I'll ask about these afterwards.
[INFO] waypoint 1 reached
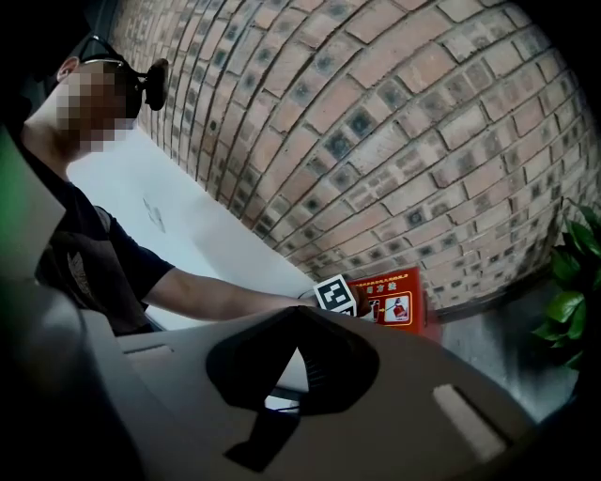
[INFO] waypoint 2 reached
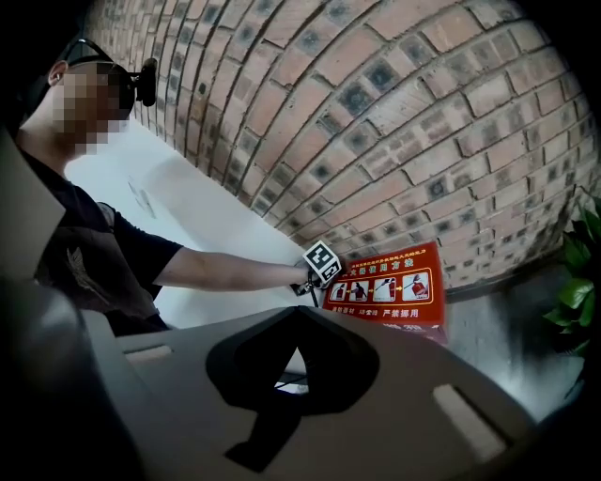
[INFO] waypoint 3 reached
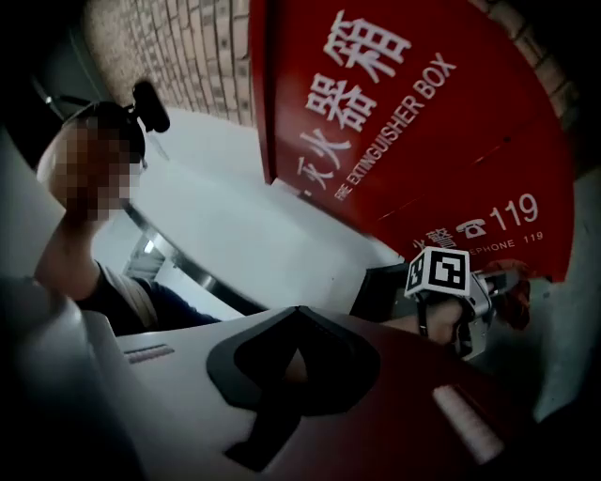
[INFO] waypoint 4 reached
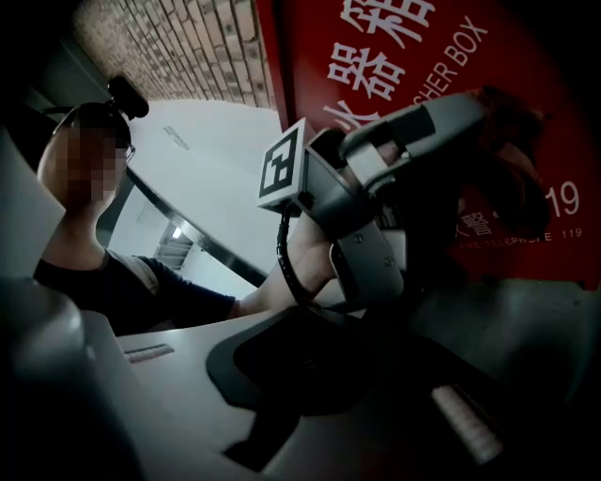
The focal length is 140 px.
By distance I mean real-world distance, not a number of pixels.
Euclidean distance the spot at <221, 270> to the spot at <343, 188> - 371.1 cm
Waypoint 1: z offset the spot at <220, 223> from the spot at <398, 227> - 18.0 cm
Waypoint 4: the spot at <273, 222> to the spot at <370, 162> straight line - 45.8 cm
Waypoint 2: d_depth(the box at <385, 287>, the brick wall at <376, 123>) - 13.6 cm
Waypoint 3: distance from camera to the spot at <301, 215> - 45.0 cm
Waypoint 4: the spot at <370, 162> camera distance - 9.4 cm
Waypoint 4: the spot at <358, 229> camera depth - 9.9 cm
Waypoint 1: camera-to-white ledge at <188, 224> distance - 43.3 cm
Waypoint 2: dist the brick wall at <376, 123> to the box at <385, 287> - 37.0 cm
